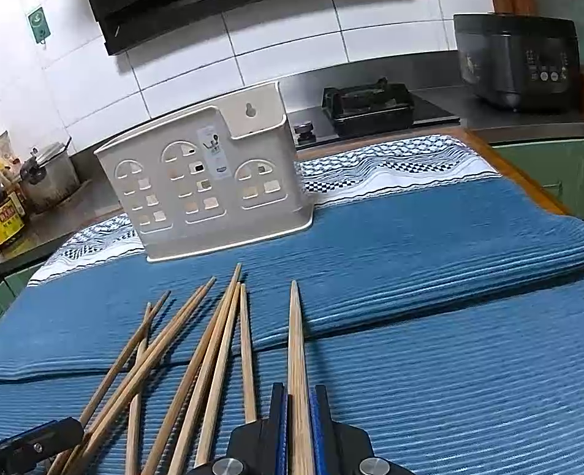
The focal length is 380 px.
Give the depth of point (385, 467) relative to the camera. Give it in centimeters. 7.0 centimeters
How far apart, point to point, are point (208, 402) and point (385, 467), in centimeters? 16.4 centimeters
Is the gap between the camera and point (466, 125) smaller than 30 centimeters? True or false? false
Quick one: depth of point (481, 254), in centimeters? 24.8 centimeters
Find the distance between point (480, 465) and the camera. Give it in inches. 5.5 inches
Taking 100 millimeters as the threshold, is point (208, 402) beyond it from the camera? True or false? true
